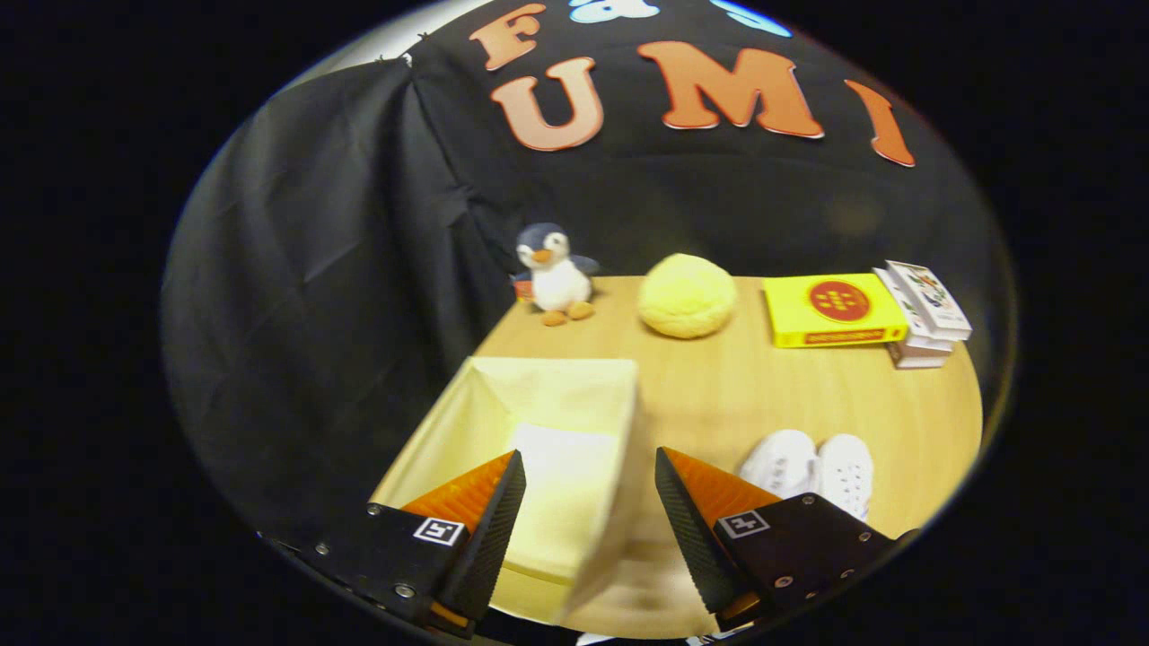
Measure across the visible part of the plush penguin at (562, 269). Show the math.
Actual size ≈ 12.8 cm
Opposite edges: (531, 280), (591, 260)
Size in the image = √((591 - 531)² + (280 - 260)²) = 63 px
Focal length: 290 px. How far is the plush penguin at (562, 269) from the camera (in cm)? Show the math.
Distance = focal length · actual size / size in the image = 290 · 12.8 / 63 = 58.9 cm
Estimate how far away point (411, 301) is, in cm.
79.9
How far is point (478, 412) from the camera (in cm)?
33.3
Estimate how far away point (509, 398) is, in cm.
35.1
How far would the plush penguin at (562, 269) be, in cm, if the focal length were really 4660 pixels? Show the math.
Distance = focal length · actual size / size in the image = 4660 · 12.8 / 63 = 946.8 cm
